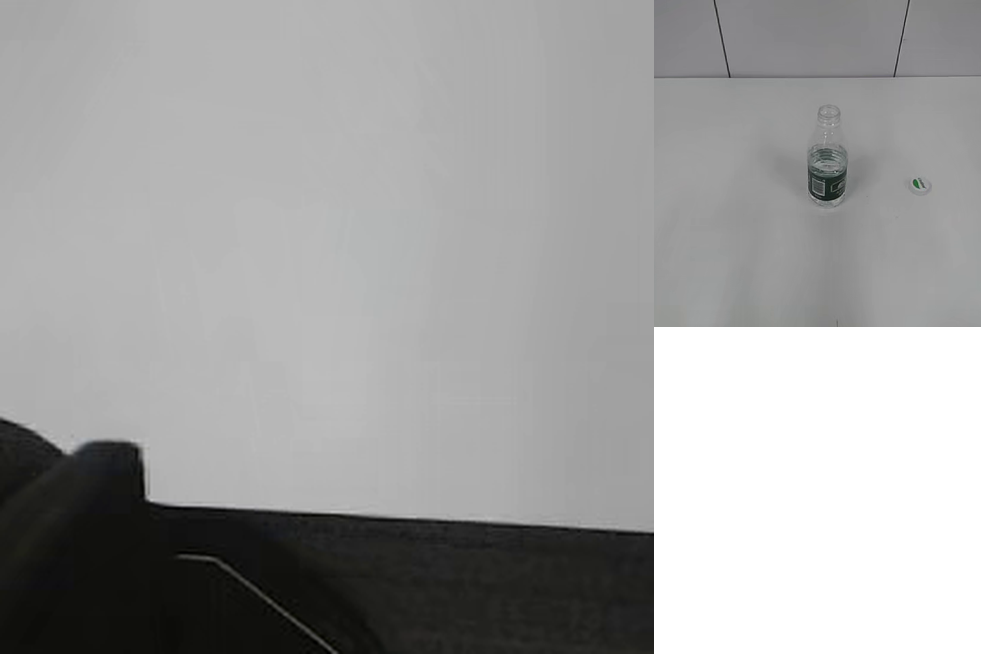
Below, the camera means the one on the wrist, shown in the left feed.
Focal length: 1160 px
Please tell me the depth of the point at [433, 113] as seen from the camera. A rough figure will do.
approximately 37 centimeters

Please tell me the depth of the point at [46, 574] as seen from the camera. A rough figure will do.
approximately 10 centimeters

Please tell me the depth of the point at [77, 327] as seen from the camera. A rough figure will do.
approximately 37 centimeters

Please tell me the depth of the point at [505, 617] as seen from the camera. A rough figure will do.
approximately 96 centimeters

